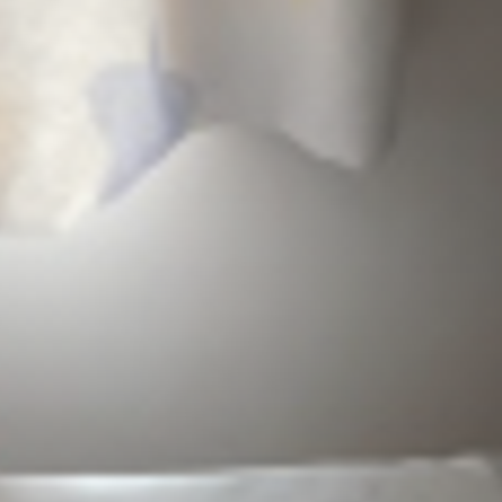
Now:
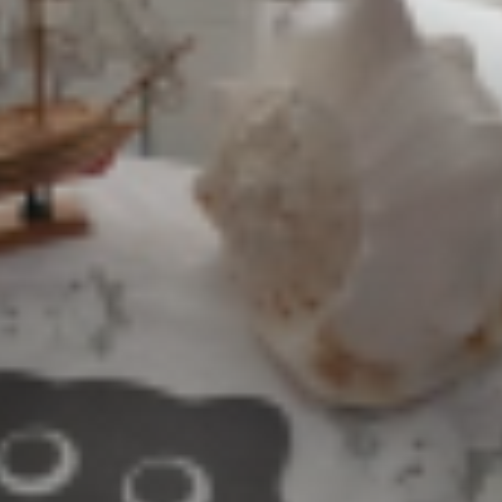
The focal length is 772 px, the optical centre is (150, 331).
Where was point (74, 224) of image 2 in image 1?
out of view
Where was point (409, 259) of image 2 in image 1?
out of view
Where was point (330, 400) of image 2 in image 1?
out of view
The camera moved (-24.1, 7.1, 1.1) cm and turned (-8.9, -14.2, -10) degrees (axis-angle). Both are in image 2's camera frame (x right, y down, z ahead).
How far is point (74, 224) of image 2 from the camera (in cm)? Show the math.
Same point in image 1: out of view, so can't triangulate
Depth by eye ≈ 44.6 cm
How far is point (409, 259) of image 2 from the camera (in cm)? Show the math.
Same point in image 1: out of view, so can't triangulate
Depth by eye ≈ 31.6 cm
